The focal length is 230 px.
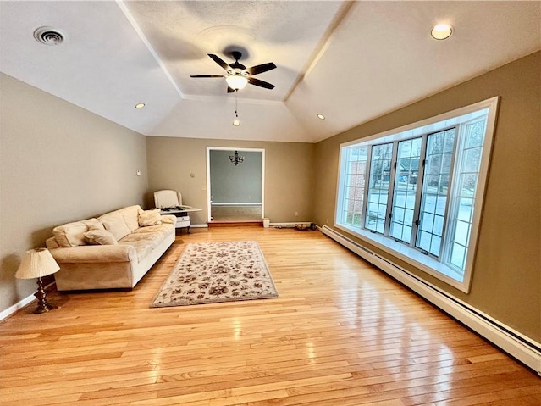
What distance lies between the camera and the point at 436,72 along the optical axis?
239 centimetres

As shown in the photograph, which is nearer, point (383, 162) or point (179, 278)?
point (179, 278)

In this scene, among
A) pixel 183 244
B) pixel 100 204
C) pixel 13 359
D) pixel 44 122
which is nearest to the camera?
pixel 13 359

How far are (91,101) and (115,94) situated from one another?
1.14 ft

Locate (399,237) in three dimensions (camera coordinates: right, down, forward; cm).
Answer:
(219, 59, 385)

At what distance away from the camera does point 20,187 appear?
2398 mm

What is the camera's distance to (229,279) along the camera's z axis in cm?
317

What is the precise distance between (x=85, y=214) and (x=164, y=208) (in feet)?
7.07

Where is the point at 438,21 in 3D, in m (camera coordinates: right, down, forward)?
(1.41, -1.51, 1.90)

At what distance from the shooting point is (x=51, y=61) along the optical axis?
7.90 feet

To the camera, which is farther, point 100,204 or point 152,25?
point 100,204

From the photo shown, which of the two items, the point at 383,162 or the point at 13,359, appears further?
the point at 383,162

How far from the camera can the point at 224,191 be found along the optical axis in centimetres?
1005

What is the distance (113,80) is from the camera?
10.4 feet

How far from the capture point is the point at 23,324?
7.15 feet

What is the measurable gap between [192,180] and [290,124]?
9.84 ft

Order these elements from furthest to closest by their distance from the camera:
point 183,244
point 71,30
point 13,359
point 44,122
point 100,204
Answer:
1. point 183,244
2. point 100,204
3. point 44,122
4. point 71,30
5. point 13,359

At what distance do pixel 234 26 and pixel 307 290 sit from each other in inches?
127

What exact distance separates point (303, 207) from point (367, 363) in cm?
509

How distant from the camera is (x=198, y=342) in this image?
1.99 meters

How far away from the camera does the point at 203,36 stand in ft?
8.65

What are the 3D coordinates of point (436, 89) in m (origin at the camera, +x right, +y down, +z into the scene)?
(1.91, -1.30, 2.61)

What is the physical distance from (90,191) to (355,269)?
438 centimetres
